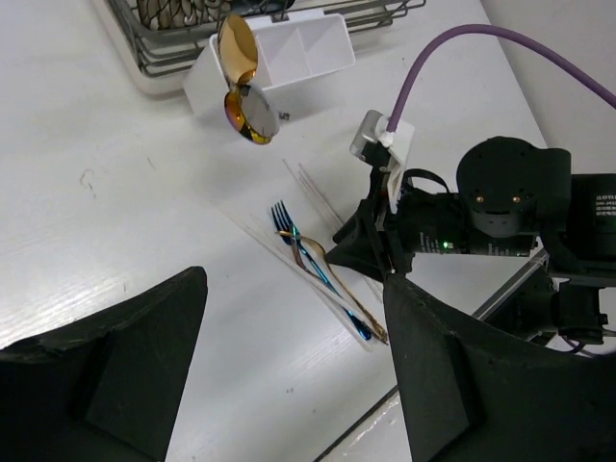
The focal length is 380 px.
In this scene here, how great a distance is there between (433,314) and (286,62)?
318 mm

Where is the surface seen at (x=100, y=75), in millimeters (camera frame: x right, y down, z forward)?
(-221, -169, 398)

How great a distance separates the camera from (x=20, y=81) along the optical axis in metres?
0.363

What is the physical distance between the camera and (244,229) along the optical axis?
1.449 feet

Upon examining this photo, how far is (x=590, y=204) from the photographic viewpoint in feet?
0.913

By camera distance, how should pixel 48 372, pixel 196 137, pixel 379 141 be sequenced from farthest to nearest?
1. pixel 196 137
2. pixel 379 141
3. pixel 48 372

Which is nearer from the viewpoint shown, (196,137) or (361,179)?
(196,137)

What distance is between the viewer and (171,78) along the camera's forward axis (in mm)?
382

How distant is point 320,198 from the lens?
495 millimetres

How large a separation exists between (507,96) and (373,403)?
0.629 meters

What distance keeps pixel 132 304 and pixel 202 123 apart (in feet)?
1.235

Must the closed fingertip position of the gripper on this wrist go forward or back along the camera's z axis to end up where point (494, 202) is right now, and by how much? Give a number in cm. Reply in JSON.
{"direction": "forward", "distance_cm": 10.6}

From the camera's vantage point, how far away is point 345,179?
1.707ft

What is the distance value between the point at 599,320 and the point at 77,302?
24.69 inches

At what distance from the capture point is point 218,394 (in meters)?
0.396

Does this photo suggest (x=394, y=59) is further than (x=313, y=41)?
Yes

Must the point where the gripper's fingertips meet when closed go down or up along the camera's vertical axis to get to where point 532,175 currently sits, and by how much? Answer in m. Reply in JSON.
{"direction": "up", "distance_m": 0.056}

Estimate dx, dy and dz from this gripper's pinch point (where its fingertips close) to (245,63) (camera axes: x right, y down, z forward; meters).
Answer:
(-0.034, -0.126, 0.092)

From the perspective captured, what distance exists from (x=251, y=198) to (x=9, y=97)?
25.4 centimetres

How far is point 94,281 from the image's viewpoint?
0.363m

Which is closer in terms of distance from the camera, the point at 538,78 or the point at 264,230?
the point at 264,230

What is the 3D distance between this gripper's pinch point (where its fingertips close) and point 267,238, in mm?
306

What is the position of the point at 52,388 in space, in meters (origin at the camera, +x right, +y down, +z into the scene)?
(-0.043, 0.026, 0.063)

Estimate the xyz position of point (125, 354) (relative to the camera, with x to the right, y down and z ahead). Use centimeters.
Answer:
(-4.2, 2.8, 8.7)

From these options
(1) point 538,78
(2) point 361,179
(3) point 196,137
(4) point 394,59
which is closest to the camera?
(3) point 196,137

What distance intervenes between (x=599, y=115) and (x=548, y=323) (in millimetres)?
405

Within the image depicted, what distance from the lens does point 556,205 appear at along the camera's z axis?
0.250 metres
